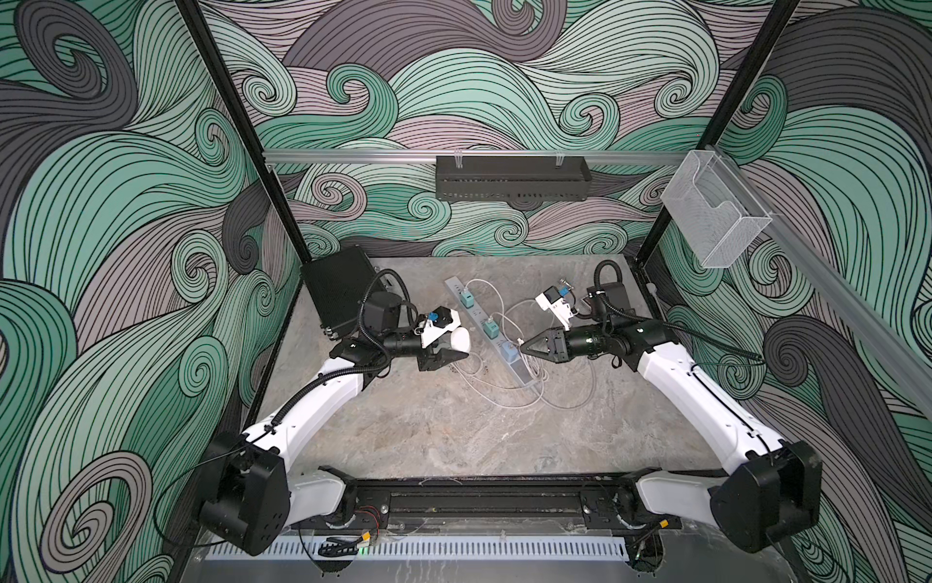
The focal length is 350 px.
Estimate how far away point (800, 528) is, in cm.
41.3
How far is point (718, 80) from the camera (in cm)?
83.5
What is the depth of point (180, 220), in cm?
71.3
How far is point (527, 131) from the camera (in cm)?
93.4
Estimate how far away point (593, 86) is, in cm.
85.8
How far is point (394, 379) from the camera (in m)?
0.948
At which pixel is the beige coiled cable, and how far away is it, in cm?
(536, 406), 89.9 cm
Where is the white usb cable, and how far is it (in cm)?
(543, 385), 93.0 cm
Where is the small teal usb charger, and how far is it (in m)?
(468, 300), 1.035 m
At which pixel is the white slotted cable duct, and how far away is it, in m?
(358, 549), 0.708 m
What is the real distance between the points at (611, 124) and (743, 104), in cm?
29.2
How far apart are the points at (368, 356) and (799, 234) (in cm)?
86.1
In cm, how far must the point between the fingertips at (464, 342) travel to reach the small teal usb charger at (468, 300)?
28.8
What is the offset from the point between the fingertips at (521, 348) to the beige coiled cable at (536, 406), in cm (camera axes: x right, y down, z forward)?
6.8, 17.7, 16.3
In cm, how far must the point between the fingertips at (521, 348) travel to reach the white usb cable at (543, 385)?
25.1
